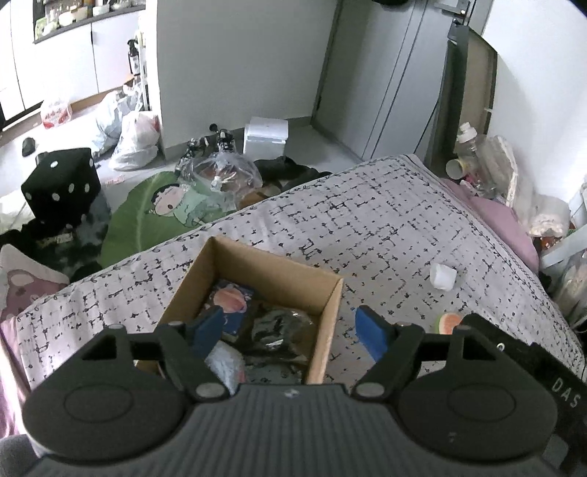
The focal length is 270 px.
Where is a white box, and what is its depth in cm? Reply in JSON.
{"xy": [266, 136], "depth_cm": 118.3}
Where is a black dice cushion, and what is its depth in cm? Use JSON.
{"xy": [59, 191], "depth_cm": 71.8}
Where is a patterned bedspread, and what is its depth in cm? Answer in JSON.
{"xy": [376, 222], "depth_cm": 46.0}
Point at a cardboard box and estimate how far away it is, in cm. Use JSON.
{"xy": [284, 282], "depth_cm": 30.5}
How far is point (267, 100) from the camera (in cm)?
129.0
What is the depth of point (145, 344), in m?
0.081
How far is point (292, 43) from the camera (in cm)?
108.6
